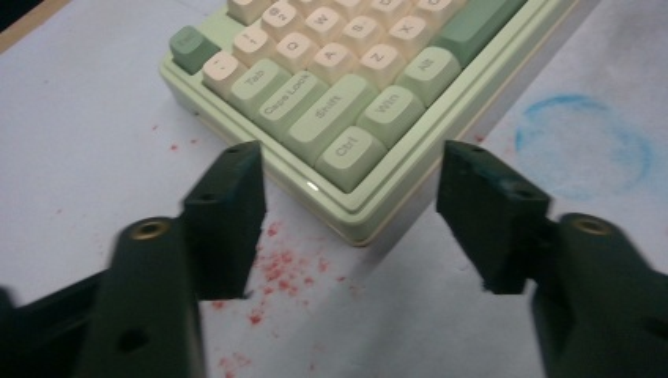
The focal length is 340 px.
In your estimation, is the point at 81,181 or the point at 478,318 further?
the point at 81,181

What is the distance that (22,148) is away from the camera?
0.217 m

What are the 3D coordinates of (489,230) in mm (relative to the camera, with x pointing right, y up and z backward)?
(37, -10, -81)

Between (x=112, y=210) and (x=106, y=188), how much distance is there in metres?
0.017

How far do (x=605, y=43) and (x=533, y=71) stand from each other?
34 mm

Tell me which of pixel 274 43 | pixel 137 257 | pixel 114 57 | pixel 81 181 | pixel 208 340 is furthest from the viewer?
pixel 114 57

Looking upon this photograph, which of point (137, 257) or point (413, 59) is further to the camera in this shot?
point (413, 59)

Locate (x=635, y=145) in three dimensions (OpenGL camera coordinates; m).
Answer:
(0.114, 0.017, -0.128)

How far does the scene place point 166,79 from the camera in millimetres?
171

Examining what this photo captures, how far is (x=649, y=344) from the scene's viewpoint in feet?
0.158

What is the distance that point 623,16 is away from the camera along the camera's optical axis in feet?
0.508

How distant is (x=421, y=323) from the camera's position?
0.387 feet

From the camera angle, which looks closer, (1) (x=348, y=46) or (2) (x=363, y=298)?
(2) (x=363, y=298)

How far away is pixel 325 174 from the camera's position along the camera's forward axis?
0.127 metres

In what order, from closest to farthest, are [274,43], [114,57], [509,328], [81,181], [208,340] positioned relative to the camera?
[509,328] < [208,340] < [274,43] < [81,181] < [114,57]

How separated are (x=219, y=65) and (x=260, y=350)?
0.122 m

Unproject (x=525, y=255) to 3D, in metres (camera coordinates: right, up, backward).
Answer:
(0.043, -0.015, -0.077)

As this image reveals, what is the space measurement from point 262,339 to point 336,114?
9.0 centimetres

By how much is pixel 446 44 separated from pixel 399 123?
4.2 centimetres

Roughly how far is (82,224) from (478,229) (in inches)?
7.49

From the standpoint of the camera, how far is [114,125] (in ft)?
0.677

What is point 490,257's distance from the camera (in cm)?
8.1

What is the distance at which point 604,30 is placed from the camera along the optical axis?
0.154m
